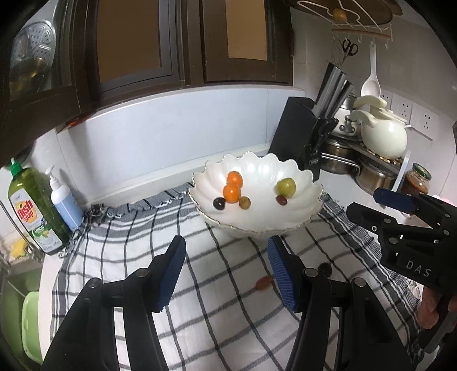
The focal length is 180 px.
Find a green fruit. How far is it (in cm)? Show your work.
Location: (286, 187)
Edges: (275, 189), (296, 186)
Size in the image = √((296 - 275)² + (189 - 186)²) = 21 px
Actual size ≈ 4.9 cm
Depth = focal length · actual size / size in the image = 180 · 4.9 / 21 = 42.0 cm
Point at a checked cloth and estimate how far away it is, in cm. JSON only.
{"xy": [216, 324], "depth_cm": 20.1}
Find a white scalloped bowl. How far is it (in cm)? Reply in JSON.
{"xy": [265, 219], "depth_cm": 36.0}
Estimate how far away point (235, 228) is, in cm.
26.0
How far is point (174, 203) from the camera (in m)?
0.420
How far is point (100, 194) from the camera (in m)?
0.386
